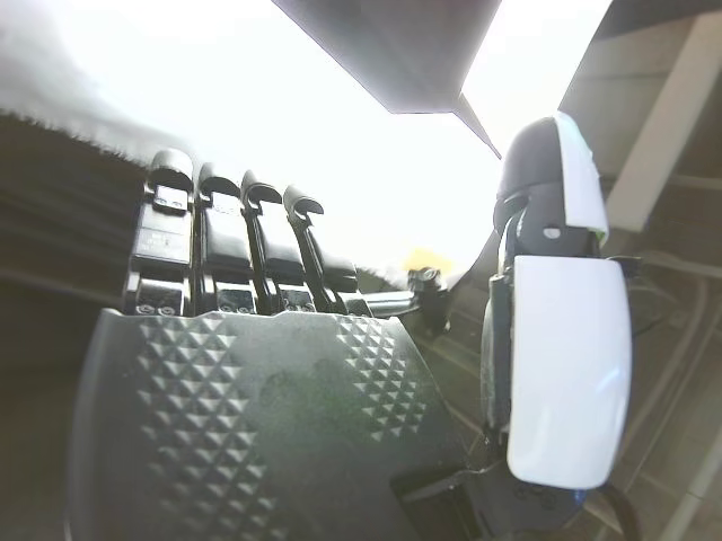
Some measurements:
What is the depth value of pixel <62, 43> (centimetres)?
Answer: Maybe 30.1cm.
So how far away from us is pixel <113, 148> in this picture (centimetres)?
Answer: I'd estimate 39.5cm.
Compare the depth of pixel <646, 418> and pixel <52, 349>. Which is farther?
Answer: Pixel <646, 418> is further away.
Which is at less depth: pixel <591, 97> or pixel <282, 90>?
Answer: Pixel <282, 90>, I think.
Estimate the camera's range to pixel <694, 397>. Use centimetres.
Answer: That's 189.5cm.
